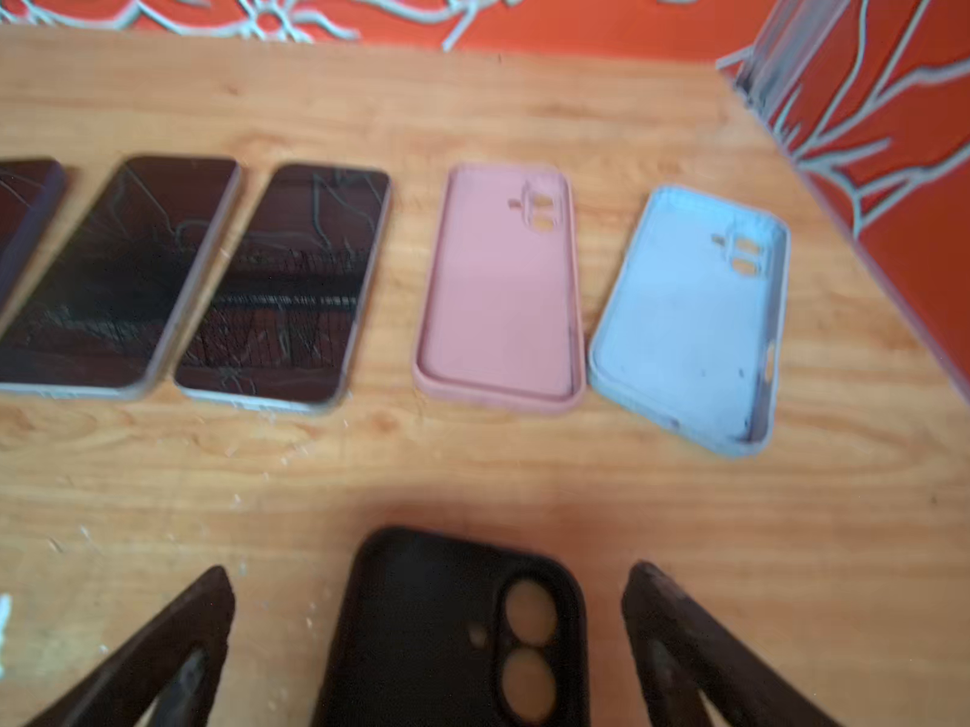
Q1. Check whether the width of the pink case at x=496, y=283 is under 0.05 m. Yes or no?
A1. No

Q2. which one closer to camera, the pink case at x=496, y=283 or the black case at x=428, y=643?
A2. the black case

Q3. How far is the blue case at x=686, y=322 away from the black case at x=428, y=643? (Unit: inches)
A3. About 6.8 in.

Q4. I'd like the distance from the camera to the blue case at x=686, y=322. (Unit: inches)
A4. 7.7 in or so.

